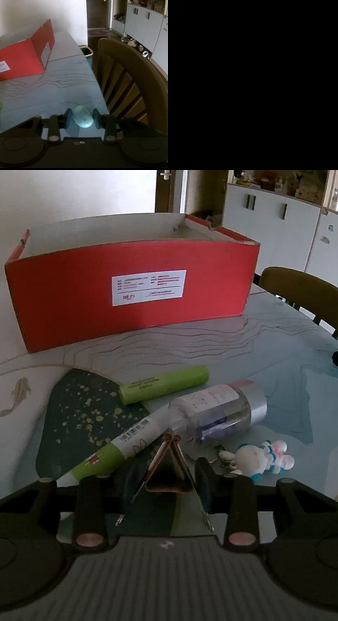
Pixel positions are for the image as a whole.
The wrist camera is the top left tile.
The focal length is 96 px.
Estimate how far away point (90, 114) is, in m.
0.140
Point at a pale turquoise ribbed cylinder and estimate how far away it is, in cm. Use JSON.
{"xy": [83, 118], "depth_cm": 13.4}
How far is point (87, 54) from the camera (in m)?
1.187
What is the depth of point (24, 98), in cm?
19.7
